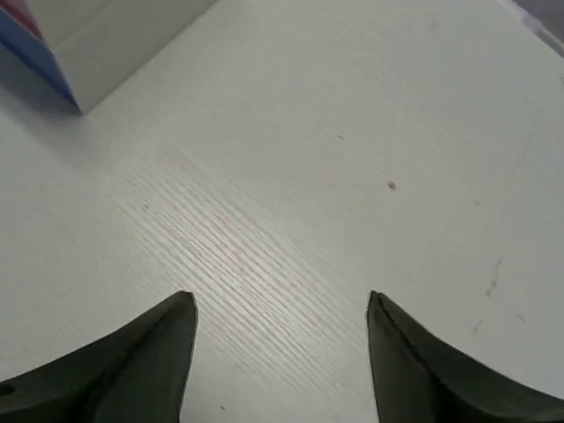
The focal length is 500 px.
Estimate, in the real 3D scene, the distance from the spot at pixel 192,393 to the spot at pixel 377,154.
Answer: Close to 22.9 centimeters.
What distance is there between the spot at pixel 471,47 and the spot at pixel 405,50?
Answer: roughly 6.5 centimeters
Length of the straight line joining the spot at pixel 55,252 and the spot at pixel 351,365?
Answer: I get 21.9 centimeters.
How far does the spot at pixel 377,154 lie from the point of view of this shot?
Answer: I'd estimate 40.1 centimeters.
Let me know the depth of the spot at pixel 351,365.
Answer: Maybe 34.7 centimeters.
